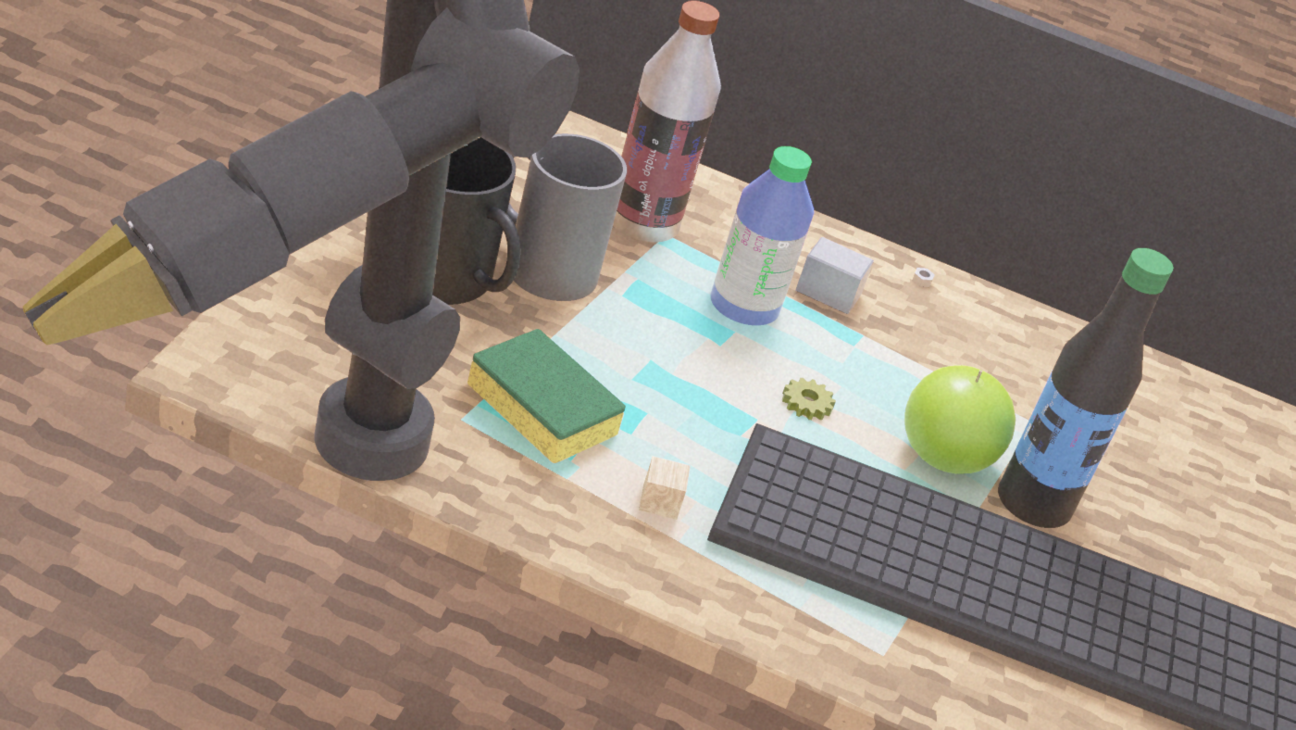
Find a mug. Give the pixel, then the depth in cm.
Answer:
(567, 216), 144.4 cm

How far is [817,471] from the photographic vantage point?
4.527ft

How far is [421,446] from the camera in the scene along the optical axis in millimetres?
1291

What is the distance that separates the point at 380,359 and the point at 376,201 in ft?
0.90

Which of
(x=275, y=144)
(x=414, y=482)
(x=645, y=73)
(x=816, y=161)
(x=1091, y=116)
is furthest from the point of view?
(x=816, y=161)

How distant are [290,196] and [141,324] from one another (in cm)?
154.2

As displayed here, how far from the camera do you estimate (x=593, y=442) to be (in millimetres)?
1365

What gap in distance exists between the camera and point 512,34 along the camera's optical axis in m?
0.98

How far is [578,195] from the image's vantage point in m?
1.43

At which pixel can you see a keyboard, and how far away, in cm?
(1008,587), 132.9 cm

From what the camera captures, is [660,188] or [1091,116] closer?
[660,188]

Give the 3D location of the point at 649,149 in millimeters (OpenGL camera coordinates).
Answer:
(1, 175, -1532)

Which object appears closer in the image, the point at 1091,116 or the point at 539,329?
the point at 539,329

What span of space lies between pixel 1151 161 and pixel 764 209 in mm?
486

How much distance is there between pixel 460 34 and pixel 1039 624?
2.001 feet

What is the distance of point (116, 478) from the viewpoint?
219.0 centimetres

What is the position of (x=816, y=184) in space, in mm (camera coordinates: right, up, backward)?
(170, 182, -1901)

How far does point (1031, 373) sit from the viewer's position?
156.5 cm

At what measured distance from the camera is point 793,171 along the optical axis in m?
1.45
